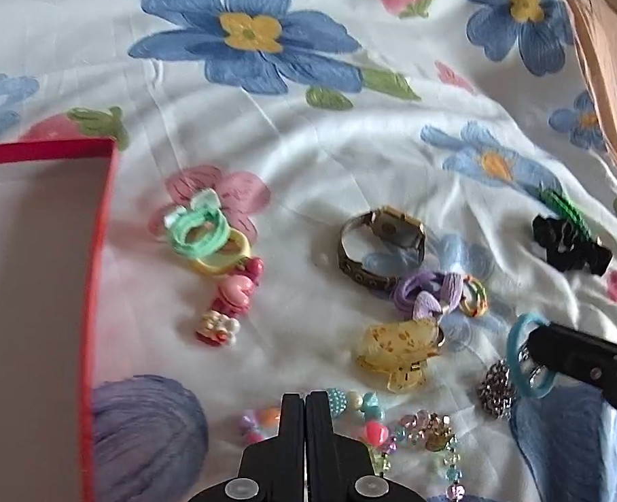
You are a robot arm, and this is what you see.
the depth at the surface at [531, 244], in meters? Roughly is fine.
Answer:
0.33
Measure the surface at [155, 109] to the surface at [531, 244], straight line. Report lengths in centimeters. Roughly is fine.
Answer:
34
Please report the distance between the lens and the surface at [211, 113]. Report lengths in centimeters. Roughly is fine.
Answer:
33
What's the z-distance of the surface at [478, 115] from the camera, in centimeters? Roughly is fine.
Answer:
53
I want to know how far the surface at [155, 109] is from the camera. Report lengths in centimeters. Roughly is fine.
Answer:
32
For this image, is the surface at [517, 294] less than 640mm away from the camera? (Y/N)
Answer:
Y
